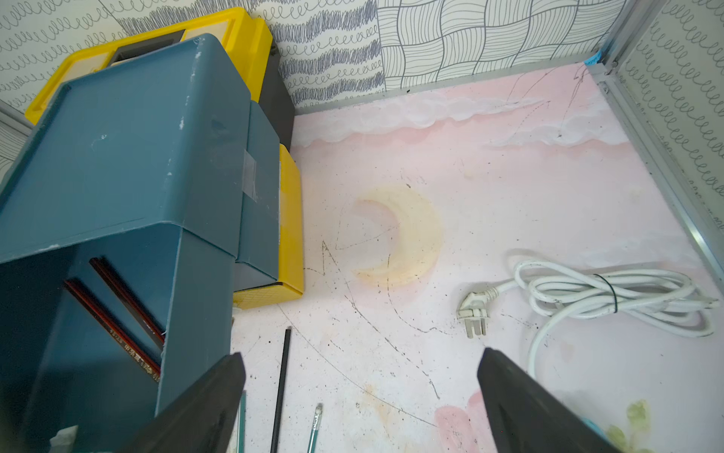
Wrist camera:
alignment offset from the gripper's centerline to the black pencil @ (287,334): 9.6 cm left, then 18.8 cm down
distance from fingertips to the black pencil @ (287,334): 27.6 cm
